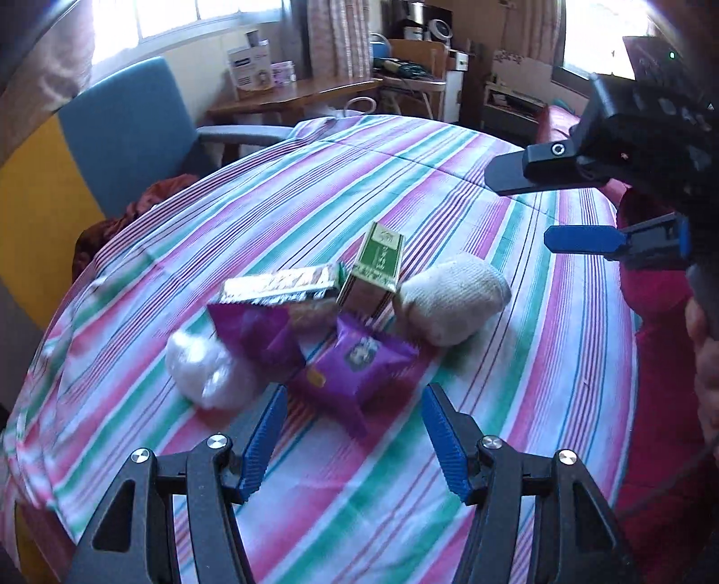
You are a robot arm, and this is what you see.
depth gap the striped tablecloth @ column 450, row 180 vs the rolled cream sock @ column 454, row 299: 6.3 inches.
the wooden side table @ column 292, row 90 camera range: 28.9 inches.
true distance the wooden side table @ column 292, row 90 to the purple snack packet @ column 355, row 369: 41.1 inches.
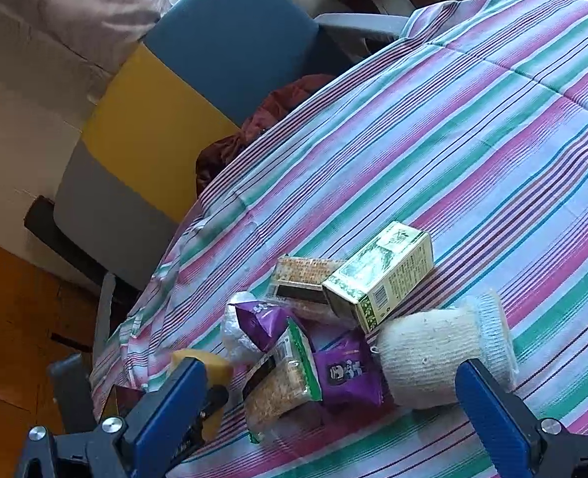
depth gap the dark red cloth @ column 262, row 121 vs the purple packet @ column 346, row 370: 14.5 inches.
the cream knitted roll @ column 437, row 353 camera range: 5.0 inches.
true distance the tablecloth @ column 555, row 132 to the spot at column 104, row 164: 43.2 inches.
